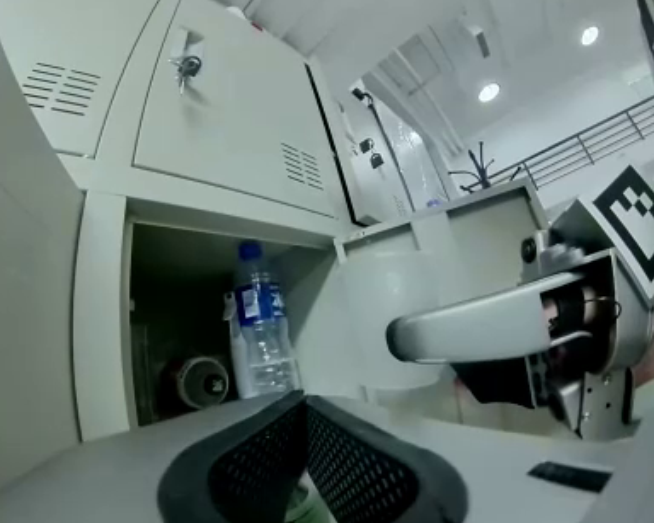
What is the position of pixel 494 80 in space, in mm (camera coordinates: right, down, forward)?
(3435, -3613, 4100)

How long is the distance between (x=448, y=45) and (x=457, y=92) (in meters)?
1.15

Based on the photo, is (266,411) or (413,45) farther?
(413,45)

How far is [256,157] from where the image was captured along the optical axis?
0.919 ft

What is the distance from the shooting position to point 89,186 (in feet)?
0.46

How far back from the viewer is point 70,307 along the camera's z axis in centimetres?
11.4

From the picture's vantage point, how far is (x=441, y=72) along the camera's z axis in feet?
12.80

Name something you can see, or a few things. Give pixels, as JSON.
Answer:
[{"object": "water bottle", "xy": [261, 322]}]

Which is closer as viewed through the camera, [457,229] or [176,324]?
[457,229]

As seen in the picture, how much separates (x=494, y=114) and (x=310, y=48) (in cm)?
576.3

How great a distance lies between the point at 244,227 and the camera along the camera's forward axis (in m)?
0.25

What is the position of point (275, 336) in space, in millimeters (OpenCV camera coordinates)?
(-65, 95, 312)

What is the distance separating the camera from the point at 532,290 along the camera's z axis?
10.5 centimetres

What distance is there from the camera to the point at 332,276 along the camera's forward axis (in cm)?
36.5

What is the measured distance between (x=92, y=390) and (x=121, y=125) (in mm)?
210

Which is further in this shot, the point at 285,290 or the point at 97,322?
the point at 285,290

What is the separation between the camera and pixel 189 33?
25.9cm

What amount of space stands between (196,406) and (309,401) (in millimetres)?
346
